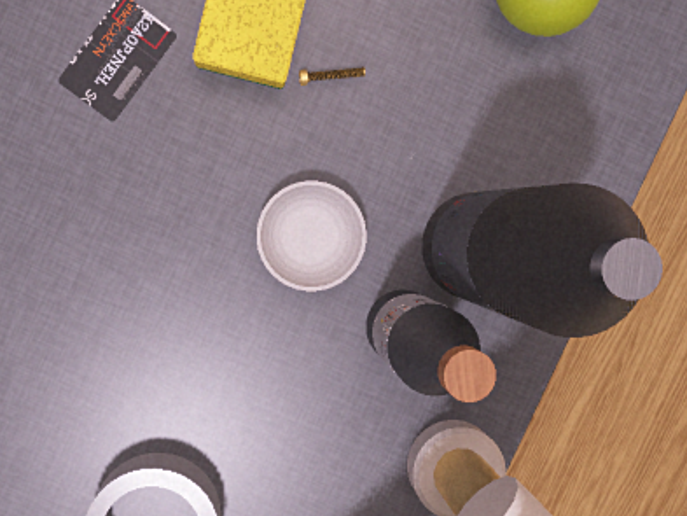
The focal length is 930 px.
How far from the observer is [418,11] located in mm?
748

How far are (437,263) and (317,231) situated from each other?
0.344 ft

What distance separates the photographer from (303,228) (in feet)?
2.436

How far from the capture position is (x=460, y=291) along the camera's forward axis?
668mm

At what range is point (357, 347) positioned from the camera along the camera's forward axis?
0.756 metres

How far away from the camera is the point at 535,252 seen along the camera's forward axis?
1.651ft

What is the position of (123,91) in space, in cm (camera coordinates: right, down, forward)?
(-17.3, -13.0, 72.6)

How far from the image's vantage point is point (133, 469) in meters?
0.700

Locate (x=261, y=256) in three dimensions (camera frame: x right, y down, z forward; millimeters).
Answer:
(-64, -1, 717)

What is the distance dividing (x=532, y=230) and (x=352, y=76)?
0.277 m

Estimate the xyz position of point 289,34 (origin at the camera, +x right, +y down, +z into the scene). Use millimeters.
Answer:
(-41, -168, 700)

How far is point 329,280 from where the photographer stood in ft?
2.392

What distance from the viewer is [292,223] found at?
741 mm

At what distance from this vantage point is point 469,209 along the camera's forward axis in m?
0.644
